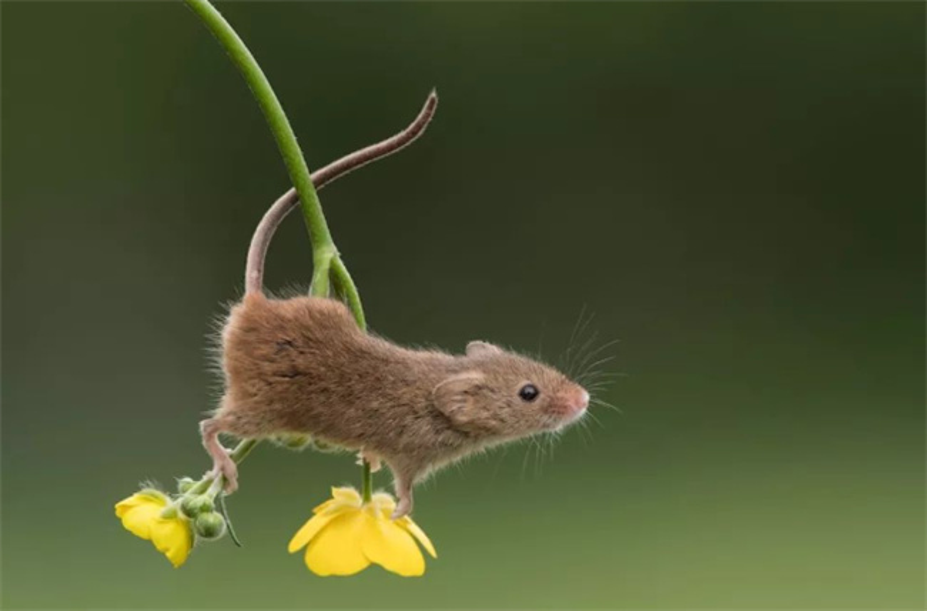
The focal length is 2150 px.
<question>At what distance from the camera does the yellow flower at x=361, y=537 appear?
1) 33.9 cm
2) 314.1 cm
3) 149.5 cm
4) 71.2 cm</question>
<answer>1</answer>
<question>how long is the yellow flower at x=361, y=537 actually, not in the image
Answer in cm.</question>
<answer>2.1 cm</answer>
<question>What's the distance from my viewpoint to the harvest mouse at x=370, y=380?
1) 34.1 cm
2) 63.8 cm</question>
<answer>1</answer>
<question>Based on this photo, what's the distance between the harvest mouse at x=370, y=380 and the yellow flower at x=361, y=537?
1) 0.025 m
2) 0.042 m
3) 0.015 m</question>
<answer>1</answer>
